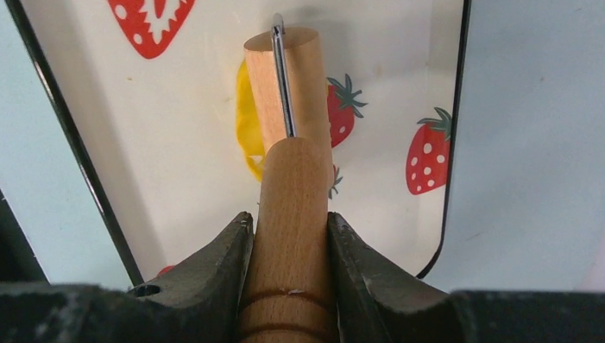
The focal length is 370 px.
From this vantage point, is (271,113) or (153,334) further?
(271,113)

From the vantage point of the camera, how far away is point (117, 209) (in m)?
0.216

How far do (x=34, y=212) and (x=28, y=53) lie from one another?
0.089 metres

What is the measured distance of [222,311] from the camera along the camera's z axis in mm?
85

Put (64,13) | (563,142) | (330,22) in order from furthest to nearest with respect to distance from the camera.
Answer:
(563,142) → (330,22) → (64,13)

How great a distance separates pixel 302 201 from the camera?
12.7 centimetres

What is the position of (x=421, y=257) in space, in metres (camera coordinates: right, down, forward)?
(0.120, 0.087, 0.379)

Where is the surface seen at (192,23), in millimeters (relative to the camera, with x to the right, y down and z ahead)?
(-58, -78, 196)

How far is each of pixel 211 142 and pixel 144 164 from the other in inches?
1.62

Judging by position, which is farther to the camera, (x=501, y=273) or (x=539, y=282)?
(x=539, y=282)

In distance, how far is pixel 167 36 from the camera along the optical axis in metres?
0.192

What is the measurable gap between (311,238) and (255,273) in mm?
21

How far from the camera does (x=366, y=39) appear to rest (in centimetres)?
25.0

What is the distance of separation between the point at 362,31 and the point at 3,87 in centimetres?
20.4

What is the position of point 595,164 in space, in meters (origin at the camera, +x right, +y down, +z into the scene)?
(0.377, -0.009, 0.488)

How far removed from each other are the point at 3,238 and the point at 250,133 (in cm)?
15.2

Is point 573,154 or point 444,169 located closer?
point 444,169

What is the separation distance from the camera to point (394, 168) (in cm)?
31.4

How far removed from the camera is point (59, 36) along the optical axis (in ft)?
0.552

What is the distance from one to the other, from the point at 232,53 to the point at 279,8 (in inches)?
1.48

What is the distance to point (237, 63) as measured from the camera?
0.216 meters

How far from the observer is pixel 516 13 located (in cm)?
30.9

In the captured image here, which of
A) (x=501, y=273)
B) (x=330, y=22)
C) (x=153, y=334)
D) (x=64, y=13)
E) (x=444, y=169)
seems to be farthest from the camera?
(x=501, y=273)
